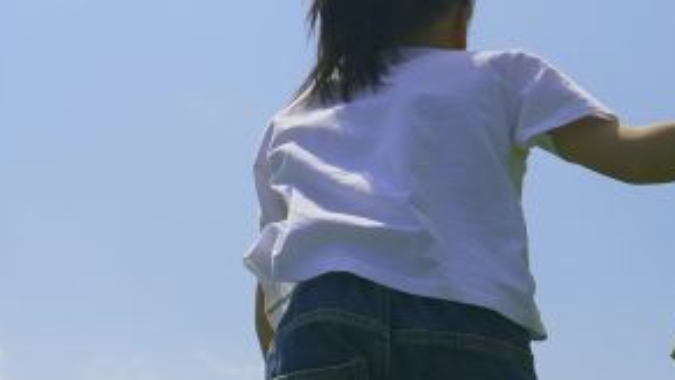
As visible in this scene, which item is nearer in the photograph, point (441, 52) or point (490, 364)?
point (490, 364)

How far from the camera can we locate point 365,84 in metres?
2.58

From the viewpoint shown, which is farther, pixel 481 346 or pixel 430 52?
pixel 430 52

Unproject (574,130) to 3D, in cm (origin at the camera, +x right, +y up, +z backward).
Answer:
(45, 11, -241)

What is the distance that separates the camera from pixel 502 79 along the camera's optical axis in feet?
8.14

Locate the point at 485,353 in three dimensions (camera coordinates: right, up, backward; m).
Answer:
(0.25, -0.28, -2.17)

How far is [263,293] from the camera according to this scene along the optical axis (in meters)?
2.80

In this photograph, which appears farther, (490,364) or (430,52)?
(430,52)

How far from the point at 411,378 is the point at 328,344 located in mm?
161

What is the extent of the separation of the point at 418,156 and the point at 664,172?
467 mm

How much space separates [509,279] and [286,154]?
1.81 ft

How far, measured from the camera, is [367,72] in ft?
8.51

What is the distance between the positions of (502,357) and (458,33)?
848 millimetres

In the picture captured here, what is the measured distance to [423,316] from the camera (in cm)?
217

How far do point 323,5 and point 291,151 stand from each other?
0.42m

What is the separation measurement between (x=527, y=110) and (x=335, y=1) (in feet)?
1.83

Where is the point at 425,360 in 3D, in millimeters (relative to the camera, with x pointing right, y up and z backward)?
(147, -287, -2132)

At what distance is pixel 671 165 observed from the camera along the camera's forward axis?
2.36 meters

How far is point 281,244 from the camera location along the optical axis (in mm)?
2384

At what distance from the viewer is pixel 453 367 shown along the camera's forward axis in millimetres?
2135

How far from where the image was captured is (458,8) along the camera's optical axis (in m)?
2.77
